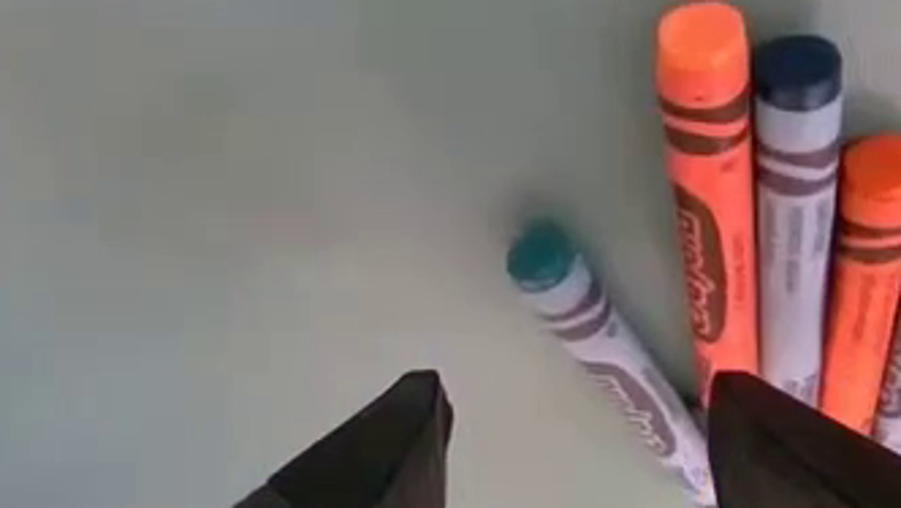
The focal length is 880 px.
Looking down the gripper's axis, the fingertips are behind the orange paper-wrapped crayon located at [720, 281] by 2.0 centimetres.
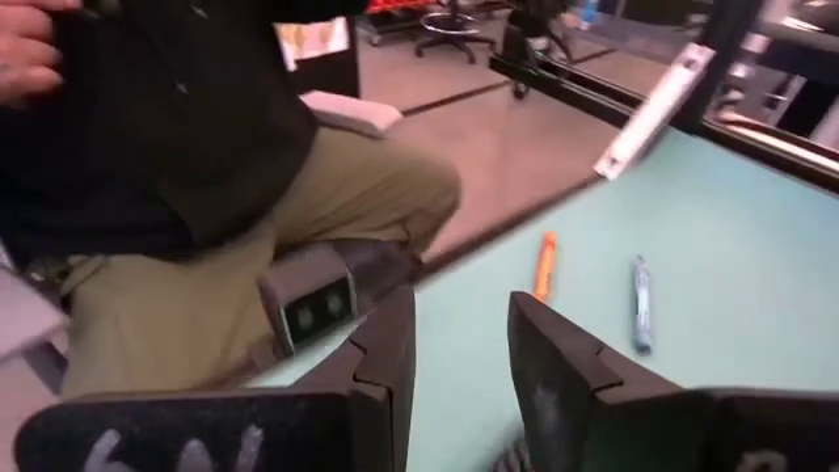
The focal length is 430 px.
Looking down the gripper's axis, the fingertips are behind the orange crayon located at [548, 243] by 21.2 centimetres.
